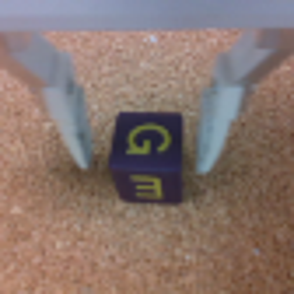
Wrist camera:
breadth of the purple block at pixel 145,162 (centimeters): 3.2
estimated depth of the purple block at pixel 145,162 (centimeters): 16.5
